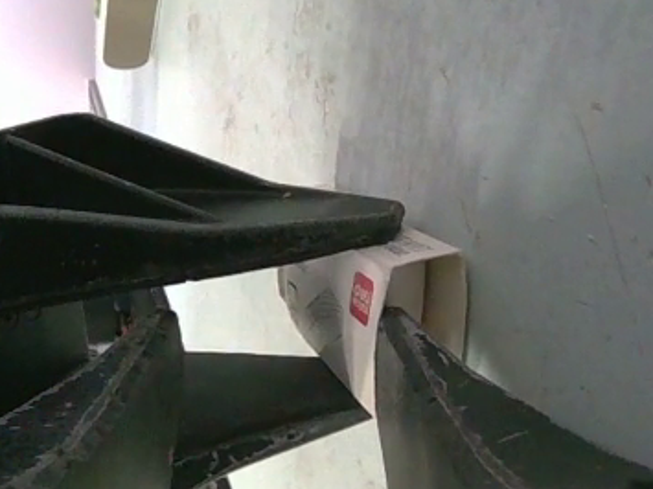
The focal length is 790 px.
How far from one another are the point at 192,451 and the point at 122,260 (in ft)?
0.129

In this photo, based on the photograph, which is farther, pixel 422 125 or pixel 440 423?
pixel 422 125

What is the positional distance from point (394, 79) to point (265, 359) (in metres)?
0.066

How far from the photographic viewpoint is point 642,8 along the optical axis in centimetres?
10.1

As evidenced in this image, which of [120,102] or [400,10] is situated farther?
[120,102]

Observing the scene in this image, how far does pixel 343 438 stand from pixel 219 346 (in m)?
0.132

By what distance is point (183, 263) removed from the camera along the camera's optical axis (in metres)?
0.131

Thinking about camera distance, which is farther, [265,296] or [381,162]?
[265,296]

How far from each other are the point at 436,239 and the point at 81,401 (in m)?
0.078

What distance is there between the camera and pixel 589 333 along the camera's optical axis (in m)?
0.115

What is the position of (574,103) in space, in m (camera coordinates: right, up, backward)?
(0.035, 0.020, -0.114)

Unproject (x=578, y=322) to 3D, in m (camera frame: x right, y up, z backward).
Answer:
(0.036, -0.011, -0.117)

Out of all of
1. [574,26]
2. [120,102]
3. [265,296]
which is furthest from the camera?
[120,102]

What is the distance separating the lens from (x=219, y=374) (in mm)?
168

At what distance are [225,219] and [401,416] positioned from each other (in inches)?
1.90

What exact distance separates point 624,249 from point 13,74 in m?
0.733

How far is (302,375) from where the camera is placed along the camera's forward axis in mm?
167

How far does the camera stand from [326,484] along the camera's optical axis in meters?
0.222

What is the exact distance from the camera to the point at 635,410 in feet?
0.352

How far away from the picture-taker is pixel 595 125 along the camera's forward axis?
11.0 cm

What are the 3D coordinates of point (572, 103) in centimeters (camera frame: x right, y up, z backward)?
(3.5, 2.0, -11.4)

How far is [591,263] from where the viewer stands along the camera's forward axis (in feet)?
0.371

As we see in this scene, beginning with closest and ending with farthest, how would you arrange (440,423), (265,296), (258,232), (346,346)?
(440,423)
(258,232)
(346,346)
(265,296)
